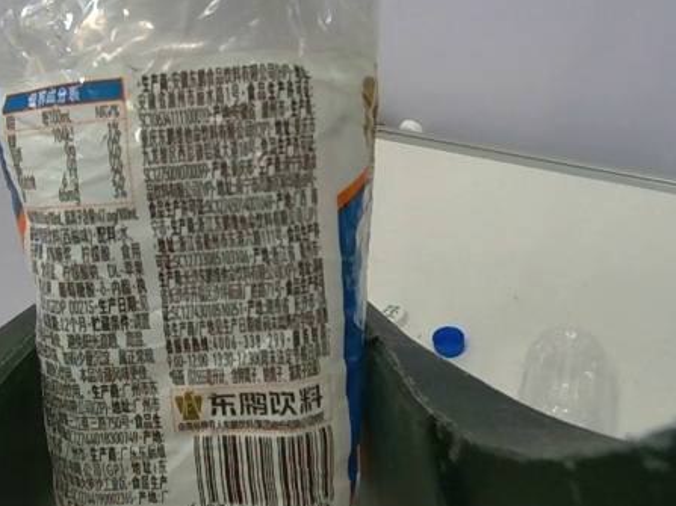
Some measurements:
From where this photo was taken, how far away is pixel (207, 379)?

Roughly 8.9 cm

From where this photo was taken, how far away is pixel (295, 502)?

Roughly 9.3 cm

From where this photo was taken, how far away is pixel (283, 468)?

Roughly 9.2 cm

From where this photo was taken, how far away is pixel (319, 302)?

Roughly 9.1 cm

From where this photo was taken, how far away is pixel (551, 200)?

Roughly 81.1 cm

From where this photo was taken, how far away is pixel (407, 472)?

Roughly 8.6 cm

